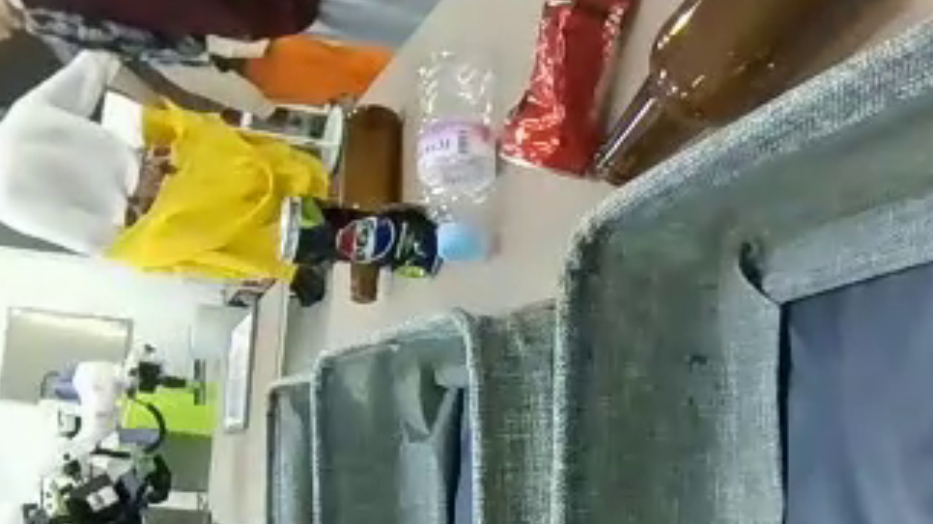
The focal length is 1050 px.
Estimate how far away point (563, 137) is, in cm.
56.9
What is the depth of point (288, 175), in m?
2.767
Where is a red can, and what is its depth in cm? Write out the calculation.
Location: (572, 56)
Endpoints: (533, 54), (611, 75)
Size in the image = √((611 - 533)² + (75 - 54)²) = 81 px
Real size ≈ 4.6 cm
Distance = focal length · real size / size in the image = 1050 · 4.6 / 81 = 59.6 cm
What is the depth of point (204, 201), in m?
2.673
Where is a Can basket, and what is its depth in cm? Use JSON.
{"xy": [647, 441], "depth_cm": 42.5}
